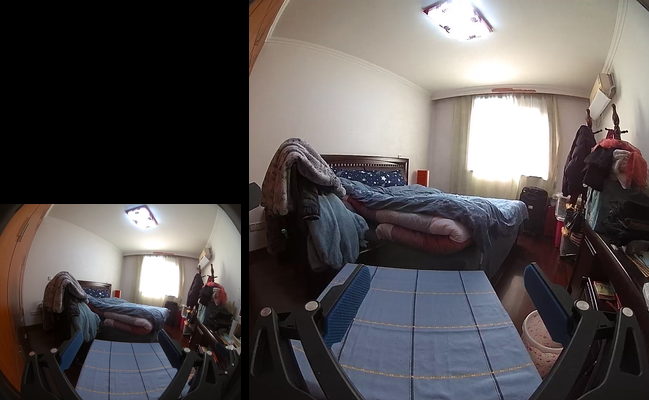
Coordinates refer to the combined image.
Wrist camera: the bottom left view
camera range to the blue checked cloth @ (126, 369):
0.42 m
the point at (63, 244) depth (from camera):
1.60 m
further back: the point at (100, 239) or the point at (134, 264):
The point at (134, 264)
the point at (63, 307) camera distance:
0.67 m
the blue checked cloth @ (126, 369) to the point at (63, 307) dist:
0.67 m
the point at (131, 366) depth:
0.45 m
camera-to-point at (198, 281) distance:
1.32 m
